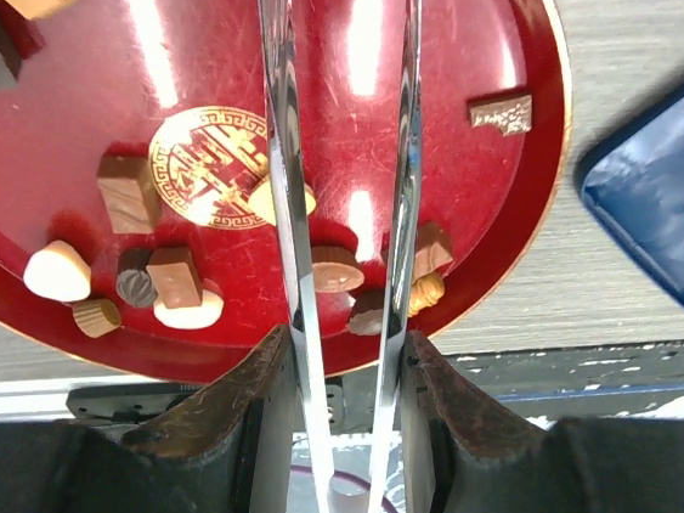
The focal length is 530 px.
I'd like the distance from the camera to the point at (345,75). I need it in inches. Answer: roughly 8.7 inches
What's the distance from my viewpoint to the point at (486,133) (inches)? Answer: roughly 9.6 inches
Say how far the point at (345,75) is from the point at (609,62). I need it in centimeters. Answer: roughly 11.4 centimeters
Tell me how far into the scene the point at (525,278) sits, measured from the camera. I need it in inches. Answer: roughly 12.7 inches
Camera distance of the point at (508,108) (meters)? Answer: roughly 0.228 meters
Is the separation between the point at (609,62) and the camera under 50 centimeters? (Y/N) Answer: Y
